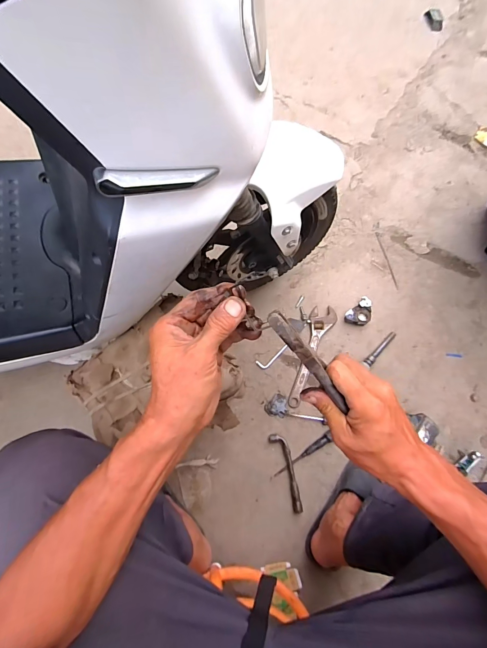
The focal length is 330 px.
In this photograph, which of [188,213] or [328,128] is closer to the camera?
[188,213]

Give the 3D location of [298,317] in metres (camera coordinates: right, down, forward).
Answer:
(0.151, -0.019, 0.907)

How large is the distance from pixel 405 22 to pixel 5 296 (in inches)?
69.60

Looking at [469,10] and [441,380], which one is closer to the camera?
[441,380]

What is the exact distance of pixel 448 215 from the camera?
1.044 meters

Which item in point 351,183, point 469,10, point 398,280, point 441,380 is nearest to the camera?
point 441,380

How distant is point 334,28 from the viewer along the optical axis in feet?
4.161

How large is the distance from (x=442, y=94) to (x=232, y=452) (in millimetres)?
1459

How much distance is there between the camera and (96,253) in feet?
1.106

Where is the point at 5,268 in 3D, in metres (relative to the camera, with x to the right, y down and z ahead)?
(-0.392, -0.092, 0.543)

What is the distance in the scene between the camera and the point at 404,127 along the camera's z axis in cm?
115.5

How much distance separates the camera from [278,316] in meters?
0.304

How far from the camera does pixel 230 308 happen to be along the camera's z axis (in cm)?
29.4

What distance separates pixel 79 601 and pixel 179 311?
0.263 metres

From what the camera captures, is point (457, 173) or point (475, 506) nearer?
point (475, 506)

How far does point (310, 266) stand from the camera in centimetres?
97.6

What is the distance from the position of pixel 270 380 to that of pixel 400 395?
1.126ft

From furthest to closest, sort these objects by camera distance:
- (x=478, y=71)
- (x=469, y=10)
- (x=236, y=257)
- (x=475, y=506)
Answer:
(x=469, y=10), (x=478, y=71), (x=236, y=257), (x=475, y=506)

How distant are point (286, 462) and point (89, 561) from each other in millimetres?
565

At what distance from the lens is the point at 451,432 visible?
81.9 cm

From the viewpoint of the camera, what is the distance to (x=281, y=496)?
75.9cm

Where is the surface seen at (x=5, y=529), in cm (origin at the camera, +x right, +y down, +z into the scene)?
(-24.0, 20.8, 33.2)

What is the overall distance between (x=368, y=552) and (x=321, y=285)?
2.084ft
